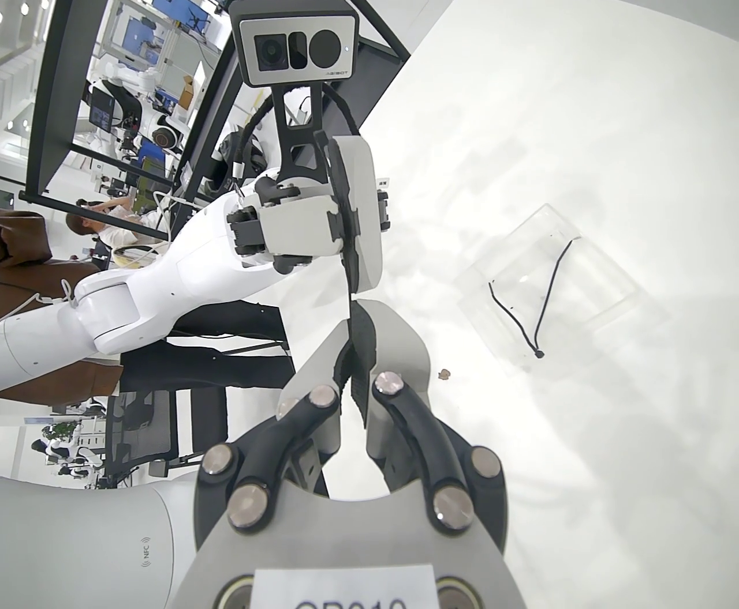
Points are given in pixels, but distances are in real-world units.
Q: I'd like to know the distance between point [577, 488] and point [428, 474]. Reply in plain English.
A: It's about 22.1 cm.
Q: What distance is point [591, 563] from the camera at? Reply in plain English.
A: 17.8 cm from the camera.
Q: Give me the depth of point [577, 488]. Reply in plain English.
A: 19.6 cm, roughly.
Q: Could you estimate how far point [120, 541] is from the camera? Reply in plain English.
A: Approximately 34.2 cm.
